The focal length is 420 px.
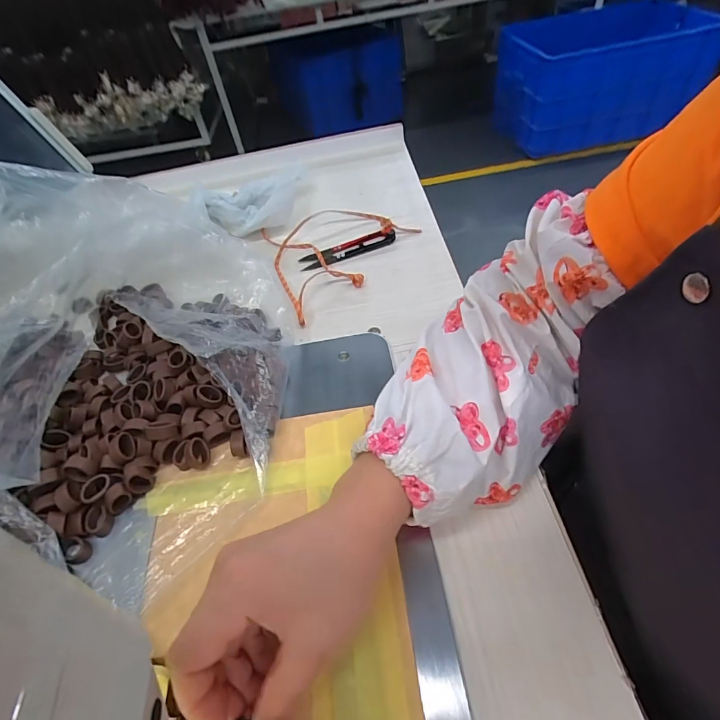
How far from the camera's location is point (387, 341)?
0.367 m

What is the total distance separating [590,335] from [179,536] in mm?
276

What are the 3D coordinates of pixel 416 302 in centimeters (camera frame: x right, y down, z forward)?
(5.3, -5.4, 39.7)

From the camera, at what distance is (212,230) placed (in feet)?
1.401

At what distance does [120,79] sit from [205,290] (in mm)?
2157

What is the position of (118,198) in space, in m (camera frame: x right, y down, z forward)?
(-0.210, -0.140, 0.368)

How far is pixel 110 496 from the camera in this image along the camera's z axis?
28.1 cm

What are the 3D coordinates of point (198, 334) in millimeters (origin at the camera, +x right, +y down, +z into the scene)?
(-127, -20, 333)

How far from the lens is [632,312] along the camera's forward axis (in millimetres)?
196

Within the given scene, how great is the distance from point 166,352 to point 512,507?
11.67 inches

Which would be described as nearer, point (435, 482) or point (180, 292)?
point (435, 482)

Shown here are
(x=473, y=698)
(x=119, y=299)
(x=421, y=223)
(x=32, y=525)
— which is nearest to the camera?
(x=473, y=698)

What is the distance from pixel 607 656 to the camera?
21.1cm

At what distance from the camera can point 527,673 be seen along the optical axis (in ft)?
0.698

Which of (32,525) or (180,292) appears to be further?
(180,292)

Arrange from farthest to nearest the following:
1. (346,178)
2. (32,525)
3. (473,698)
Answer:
(346,178) → (32,525) → (473,698)

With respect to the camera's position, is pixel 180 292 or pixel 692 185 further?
pixel 180 292

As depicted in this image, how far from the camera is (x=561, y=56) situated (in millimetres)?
2206

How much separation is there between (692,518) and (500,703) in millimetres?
128

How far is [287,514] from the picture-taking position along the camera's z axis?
0.275 meters

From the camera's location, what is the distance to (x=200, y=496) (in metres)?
0.291

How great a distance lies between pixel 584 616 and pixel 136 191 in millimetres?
449

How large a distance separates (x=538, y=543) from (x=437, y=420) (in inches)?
3.97
